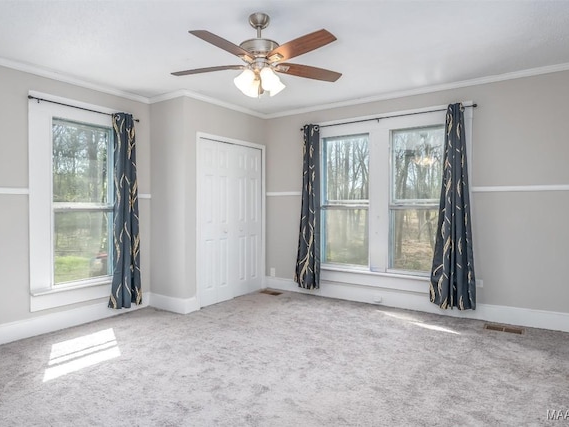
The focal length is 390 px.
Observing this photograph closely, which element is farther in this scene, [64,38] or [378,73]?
[378,73]

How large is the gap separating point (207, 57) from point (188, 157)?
1337 mm

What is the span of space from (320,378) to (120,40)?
2.97 m

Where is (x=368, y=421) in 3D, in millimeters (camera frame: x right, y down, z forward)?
(479, 1183, 2187)

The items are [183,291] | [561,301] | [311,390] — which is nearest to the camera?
[311,390]

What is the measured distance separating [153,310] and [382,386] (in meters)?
2.89

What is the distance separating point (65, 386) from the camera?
2639 mm

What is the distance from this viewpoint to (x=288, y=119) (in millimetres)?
5410

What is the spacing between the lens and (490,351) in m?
3.18

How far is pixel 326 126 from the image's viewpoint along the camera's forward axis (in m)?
5.05

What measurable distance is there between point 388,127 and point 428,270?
1731 mm

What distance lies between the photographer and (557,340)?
3.37 meters

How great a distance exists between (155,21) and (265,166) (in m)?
3.01

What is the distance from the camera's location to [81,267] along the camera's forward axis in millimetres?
4139

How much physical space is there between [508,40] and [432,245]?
7.19 feet

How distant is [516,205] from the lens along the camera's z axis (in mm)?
3824

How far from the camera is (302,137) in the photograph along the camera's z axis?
5.29 meters

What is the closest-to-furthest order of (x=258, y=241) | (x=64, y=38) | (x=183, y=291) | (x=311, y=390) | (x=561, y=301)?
1. (x=311, y=390)
2. (x=64, y=38)
3. (x=561, y=301)
4. (x=183, y=291)
5. (x=258, y=241)

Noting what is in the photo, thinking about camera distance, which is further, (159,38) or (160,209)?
(160,209)

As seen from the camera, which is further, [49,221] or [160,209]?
[160,209]

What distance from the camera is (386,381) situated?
2.67 metres

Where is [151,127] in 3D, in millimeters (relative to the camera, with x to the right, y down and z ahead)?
(-1600, -1036, 4681)

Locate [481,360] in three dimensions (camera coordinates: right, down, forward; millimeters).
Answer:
(1551, 1156, 3011)
